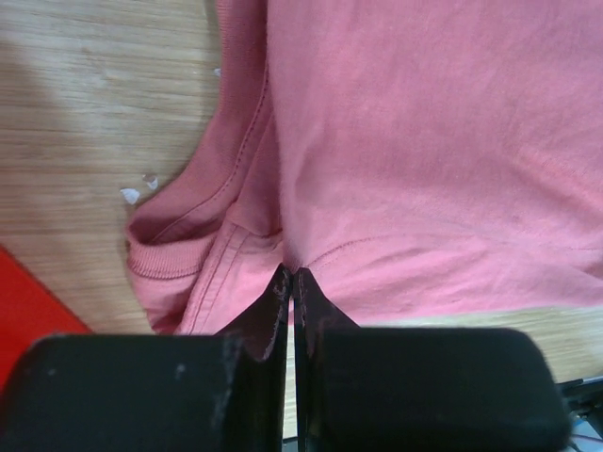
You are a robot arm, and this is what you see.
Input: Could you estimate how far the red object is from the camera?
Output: About 146 mm.
